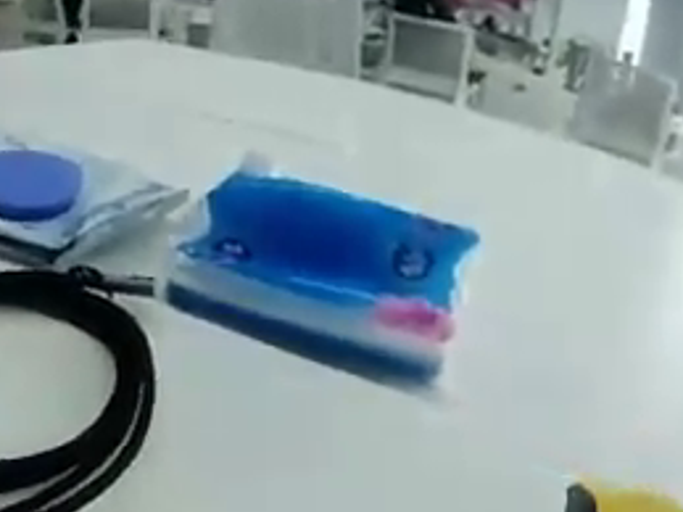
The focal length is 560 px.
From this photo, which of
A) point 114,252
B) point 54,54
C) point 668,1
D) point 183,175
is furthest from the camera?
point 668,1

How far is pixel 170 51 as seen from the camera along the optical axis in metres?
1.122

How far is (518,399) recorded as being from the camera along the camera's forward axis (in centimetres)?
25.0

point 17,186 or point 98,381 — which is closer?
point 98,381

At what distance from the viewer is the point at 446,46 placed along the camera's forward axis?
2723mm

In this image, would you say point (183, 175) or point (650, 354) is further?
point (183, 175)

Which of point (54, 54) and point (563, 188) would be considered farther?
point (54, 54)

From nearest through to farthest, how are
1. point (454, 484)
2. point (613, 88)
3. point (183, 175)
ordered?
point (454, 484)
point (183, 175)
point (613, 88)

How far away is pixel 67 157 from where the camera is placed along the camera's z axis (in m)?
0.351

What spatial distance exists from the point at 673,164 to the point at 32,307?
3122 mm

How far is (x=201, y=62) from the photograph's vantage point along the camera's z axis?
3.390 ft

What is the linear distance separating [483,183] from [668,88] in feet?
7.239

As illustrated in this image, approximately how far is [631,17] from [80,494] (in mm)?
6215

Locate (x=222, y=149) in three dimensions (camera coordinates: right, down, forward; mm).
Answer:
(-109, -100, 509)

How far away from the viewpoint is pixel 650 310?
14.87 inches

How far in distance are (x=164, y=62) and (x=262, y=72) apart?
0.186 metres

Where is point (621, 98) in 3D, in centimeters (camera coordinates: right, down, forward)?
(135.1, -70.9, 234.2)

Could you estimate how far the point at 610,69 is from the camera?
2.358m

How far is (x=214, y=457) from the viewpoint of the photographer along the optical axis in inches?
7.15

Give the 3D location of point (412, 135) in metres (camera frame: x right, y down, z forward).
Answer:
(0.097, -0.155, 0.722)

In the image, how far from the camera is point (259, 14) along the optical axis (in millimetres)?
1577

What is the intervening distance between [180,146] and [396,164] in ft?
0.723

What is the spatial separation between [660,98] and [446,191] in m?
2.283
